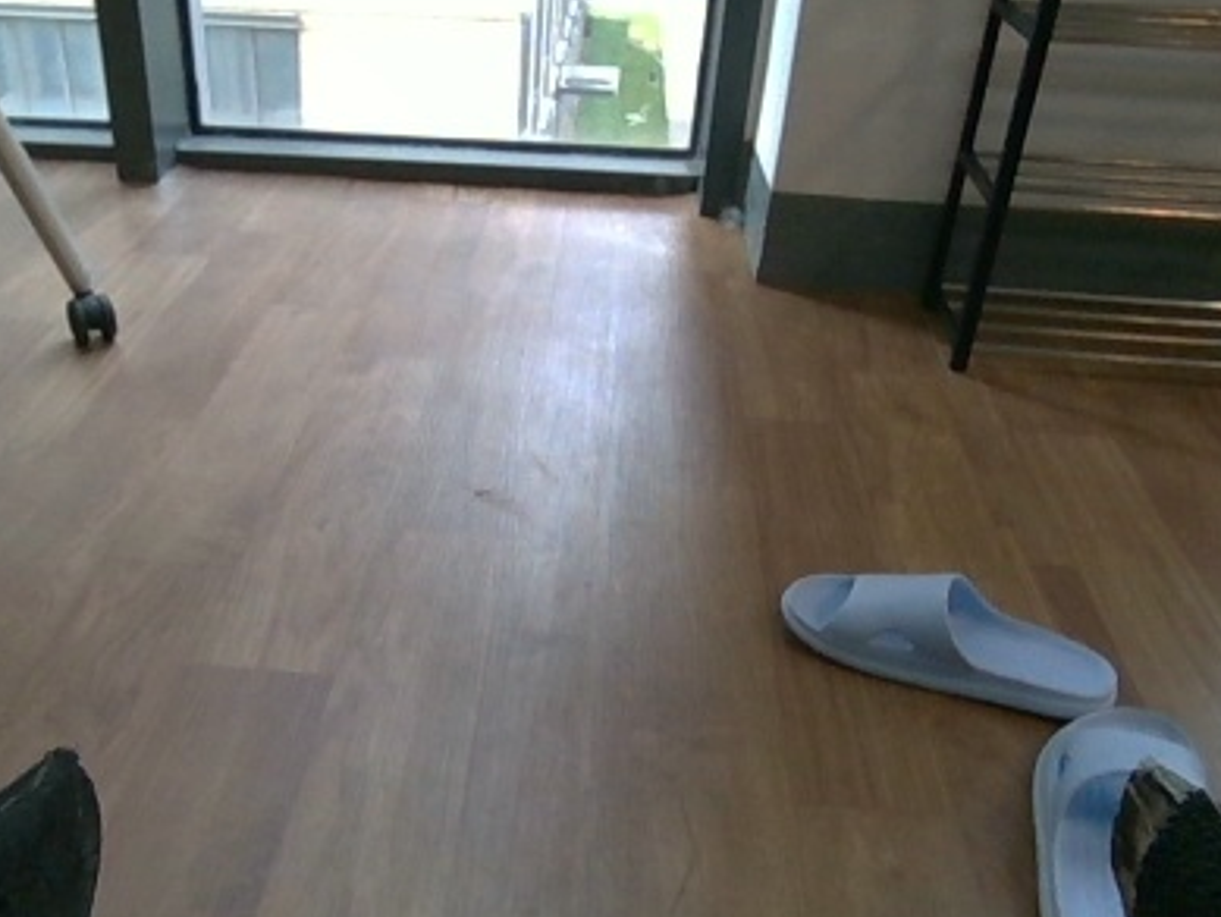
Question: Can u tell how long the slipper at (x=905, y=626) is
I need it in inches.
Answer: It's about 8.9 inches long.

